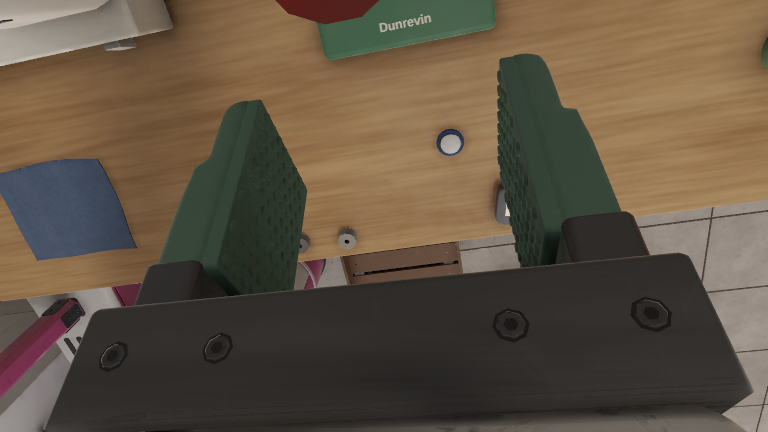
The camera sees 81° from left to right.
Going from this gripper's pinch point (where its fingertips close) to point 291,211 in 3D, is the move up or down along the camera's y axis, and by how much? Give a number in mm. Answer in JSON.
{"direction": "down", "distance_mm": 22}

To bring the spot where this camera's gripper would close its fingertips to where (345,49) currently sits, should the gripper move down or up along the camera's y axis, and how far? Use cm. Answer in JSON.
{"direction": "up", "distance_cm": 13.0}

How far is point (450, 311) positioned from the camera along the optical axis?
65 millimetres

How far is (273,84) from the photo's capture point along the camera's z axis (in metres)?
0.459

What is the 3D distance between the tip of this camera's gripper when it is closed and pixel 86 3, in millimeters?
335

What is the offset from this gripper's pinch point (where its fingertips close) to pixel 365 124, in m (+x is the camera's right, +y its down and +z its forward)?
(-0.021, -0.072, 0.343)

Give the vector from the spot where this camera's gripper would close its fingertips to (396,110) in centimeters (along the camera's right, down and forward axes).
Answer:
(1.1, -8.4, 33.4)

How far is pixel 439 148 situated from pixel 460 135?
2.5 centimetres

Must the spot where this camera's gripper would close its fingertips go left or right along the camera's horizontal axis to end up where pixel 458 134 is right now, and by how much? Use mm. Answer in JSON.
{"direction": "right", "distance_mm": 75}

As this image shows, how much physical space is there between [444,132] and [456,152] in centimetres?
2.5

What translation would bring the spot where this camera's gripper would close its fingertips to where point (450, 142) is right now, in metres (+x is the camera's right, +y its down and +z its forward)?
(0.067, -0.052, 0.339)

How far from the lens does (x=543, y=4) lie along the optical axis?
1.347ft

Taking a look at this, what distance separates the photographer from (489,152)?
0.478 meters

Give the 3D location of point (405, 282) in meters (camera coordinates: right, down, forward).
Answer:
(0.003, 0.010, 0.069)

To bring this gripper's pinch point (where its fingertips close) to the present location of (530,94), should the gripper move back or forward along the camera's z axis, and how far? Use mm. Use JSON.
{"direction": "back", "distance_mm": 31}

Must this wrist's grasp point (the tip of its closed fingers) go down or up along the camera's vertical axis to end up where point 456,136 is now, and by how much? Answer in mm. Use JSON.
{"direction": "up", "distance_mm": 58}

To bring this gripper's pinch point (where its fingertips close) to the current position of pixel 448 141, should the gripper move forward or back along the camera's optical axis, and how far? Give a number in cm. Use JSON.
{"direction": "forward", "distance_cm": 33.9}

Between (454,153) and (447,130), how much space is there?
0.026m

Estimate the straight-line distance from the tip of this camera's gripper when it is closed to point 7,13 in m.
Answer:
0.293

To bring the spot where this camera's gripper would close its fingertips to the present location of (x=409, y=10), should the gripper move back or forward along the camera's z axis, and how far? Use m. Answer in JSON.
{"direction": "forward", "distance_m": 0.272}
